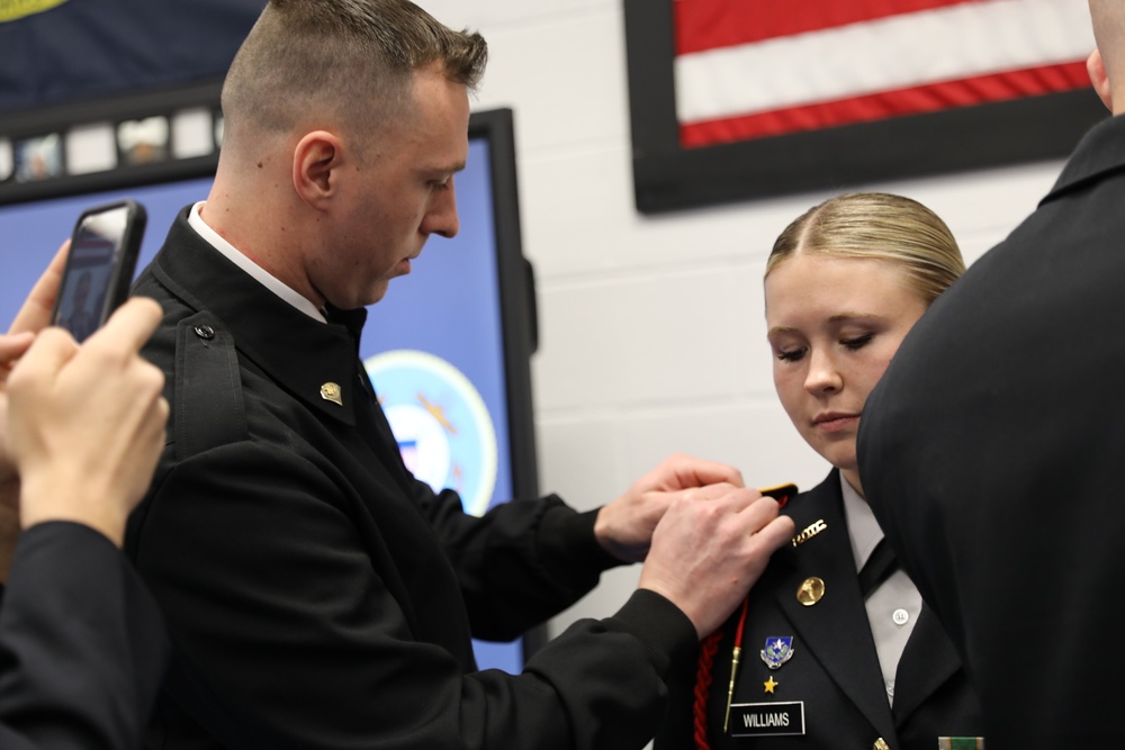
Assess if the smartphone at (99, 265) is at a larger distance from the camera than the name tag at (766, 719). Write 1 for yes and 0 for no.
0
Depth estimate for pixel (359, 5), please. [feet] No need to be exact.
7 feet
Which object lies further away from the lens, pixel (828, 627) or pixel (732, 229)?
Pixel (732, 229)
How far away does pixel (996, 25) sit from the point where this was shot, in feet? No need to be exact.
9 feet
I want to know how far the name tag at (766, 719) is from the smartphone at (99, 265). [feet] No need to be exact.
3 feet
